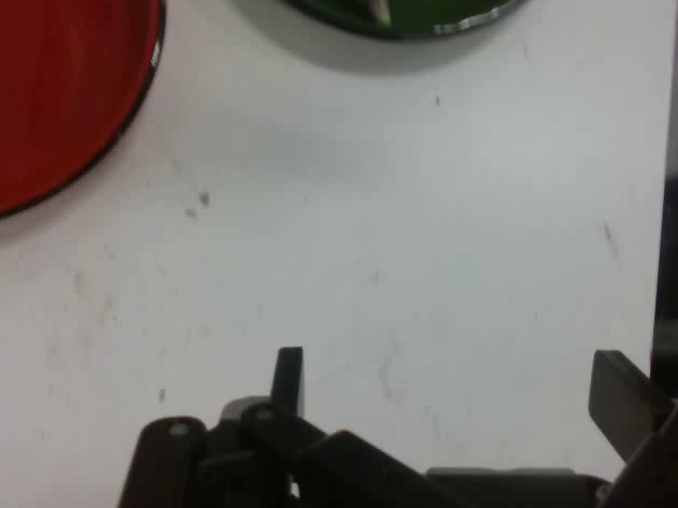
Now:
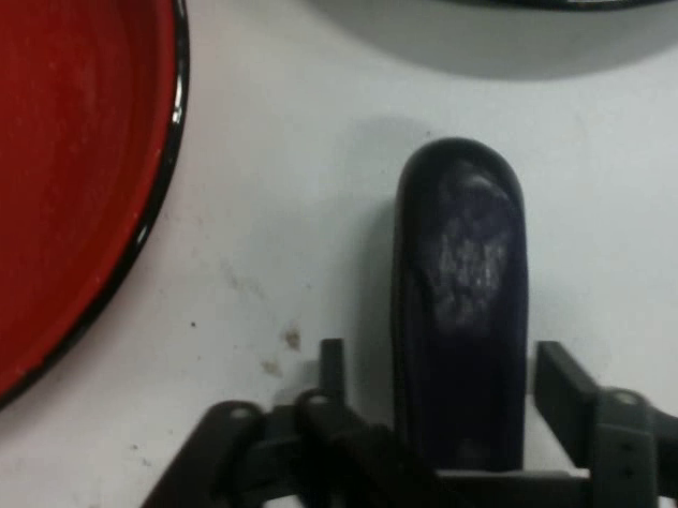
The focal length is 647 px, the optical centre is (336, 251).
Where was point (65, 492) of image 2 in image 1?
[61, 266]
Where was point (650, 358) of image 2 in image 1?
[389, 235]
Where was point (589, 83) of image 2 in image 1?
[382, 86]
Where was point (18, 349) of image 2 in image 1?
[50, 177]
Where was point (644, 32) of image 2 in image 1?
[415, 64]
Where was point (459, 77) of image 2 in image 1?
[313, 72]
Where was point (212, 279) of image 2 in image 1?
[160, 162]
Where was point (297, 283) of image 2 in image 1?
[208, 171]
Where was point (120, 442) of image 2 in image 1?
[96, 243]
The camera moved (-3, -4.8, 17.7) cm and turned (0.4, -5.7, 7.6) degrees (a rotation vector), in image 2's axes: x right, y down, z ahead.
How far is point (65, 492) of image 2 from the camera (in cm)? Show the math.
Match in image 1: (61, 266)
Lens distortion: small
With the camera's turn undone = (61, 266) rotated by (-0.4, 5.7, -7.6) degrees = (138, 301)
Shift in y = 301 - 492 = -191 px
Pixels from centre = 301 - 251 = 50 px
Depth = (focal length * move down - pixels from centre * move ahead) / shift = (647 * (-4.8) - 50 * 17.7) / (-191) = (-3105.6 - 885) / (-191) = -3990.6 / (-191) = 20.9 cm
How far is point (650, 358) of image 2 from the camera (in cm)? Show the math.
Match in image 1: (389, 235)
Lens distortion: small
With the camera's turn undone = (389, 235) rotated by (-0.4, 5.7, -7.6) degrees = (452, 228)
Shift in x = 452 - 650 = -198 px
Pixels from centre = 452 - 336 = 116 px
Depth = (focal length * move right - pixels from centre * move ahead) / shift = (647 * (-3) - 116 * 17.7) / (-198) = (-1941 - 2053.2) / (-198) = -3994.2 / (-198) = 20.2 cm
